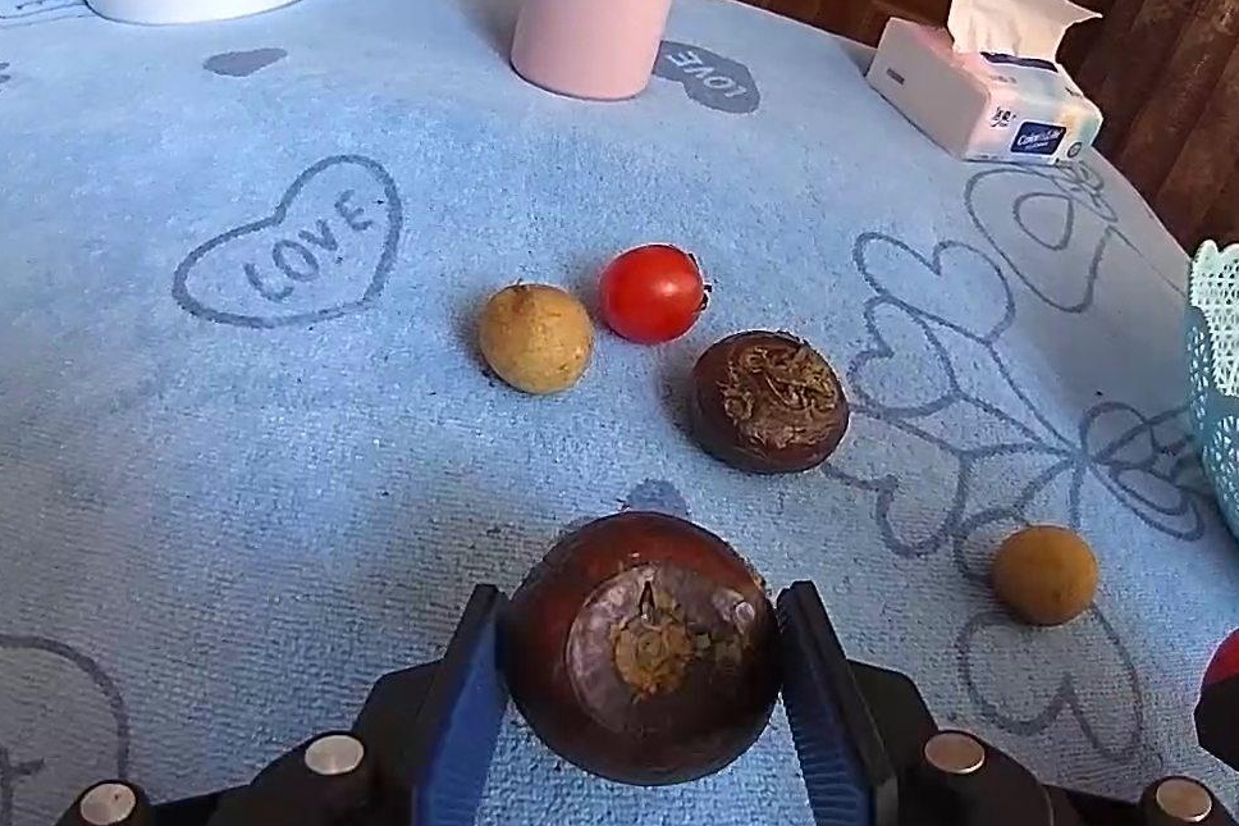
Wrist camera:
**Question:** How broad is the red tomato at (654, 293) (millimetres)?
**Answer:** Looks like 28 millimetres.

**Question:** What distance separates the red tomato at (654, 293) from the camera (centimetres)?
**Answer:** Estimated at 20.1 centimetres.

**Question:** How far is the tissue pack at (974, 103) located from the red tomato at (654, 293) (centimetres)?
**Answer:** That's roughly 27.2 centimetres.

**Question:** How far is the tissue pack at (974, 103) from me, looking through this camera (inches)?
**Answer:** 14.5 inches, roughly.

